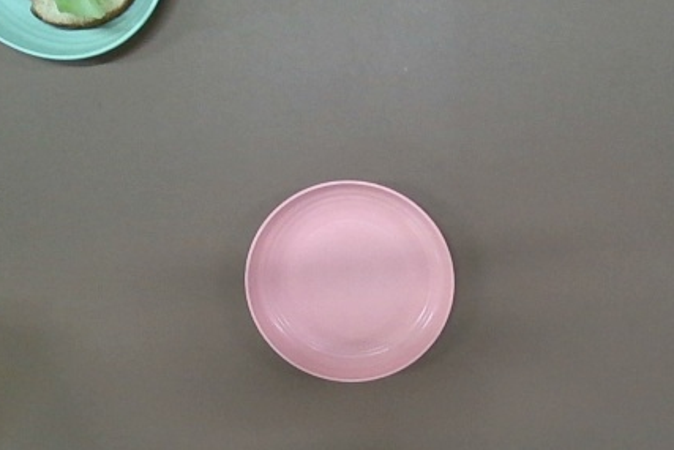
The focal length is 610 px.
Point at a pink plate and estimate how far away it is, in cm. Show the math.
Location: (349, 267)
Endpoints: (247, 281), (453, 281)
Apparent size = 453 - 247 = 206 px
True size ≈ 19.7 cm
Distance = focal length * true size / apparent size = 610 * 19.7 / 206 = 58.3 cm
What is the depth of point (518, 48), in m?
0.548
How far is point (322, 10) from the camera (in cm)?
53.8
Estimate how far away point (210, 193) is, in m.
0.581
